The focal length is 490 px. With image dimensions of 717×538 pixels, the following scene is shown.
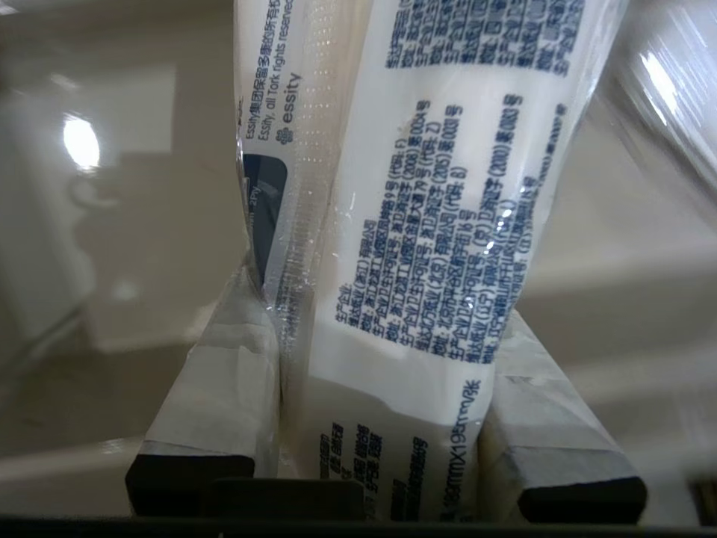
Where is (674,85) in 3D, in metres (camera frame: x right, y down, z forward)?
(0.259, -0.151, 0.427)

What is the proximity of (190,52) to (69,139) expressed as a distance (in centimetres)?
12.7

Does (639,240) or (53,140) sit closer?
(53,140)

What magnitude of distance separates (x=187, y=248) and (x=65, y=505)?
22.1cm

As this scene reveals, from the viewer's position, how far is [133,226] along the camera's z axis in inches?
16.46

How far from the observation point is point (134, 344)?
1.500ft

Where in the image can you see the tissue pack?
(426, 210)

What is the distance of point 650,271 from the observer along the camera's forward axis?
19.71 inches

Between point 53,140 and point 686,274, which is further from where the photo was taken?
point 686,274

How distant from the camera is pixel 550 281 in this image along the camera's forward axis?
494 millimetres

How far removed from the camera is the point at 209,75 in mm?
388

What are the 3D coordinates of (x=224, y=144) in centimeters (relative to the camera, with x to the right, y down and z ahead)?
(-11.5, -10.6, 40.7)

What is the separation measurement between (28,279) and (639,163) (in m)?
0.568

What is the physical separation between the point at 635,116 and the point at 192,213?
15.58 inches

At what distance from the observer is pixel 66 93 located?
1.244ft

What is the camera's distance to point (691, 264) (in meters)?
0.502

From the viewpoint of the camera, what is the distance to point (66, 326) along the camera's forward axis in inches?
17.31
